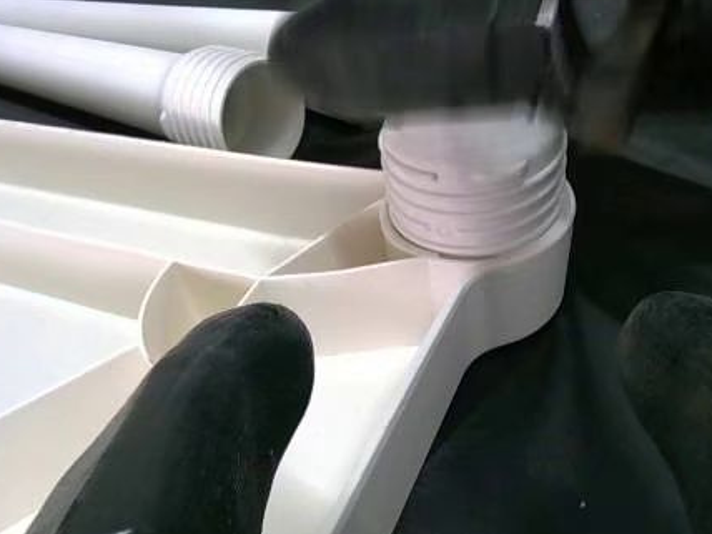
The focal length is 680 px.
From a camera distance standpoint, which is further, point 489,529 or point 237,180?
point 237,180

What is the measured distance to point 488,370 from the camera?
20.6cm

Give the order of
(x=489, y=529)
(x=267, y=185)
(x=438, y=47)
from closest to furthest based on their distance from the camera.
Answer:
1. (x=438, y=47)
2. (x=489, y=529)
3. (x=267, y=185)

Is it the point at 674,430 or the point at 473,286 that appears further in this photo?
the point at 473,286

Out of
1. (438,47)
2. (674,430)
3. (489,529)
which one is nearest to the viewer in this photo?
(674,430)

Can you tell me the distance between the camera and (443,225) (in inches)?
7.25

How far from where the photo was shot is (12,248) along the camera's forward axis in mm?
254

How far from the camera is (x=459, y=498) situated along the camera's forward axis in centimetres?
17.4

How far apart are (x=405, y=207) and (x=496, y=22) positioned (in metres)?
0.082

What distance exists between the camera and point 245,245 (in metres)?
0.255

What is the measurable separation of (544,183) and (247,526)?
134mm

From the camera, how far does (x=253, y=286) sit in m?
0.194

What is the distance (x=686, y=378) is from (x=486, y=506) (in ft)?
0.344

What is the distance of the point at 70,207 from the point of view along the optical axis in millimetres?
300

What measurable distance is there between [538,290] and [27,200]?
23.3cm

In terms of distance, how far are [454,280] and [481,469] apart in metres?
0.052

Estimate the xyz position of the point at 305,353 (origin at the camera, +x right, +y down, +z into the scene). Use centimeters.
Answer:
(-0.7, 1.3, 9.9)

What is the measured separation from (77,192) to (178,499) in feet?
0.868

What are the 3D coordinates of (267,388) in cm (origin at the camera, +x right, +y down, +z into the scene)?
(-1.1, 1.5, 8.4)

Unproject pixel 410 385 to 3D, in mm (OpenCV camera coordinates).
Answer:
(14, 29, 164)

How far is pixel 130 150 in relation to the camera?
0.266 metres

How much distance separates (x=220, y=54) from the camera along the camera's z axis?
0.284 m

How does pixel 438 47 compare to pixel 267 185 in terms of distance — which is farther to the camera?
pixel 267 185
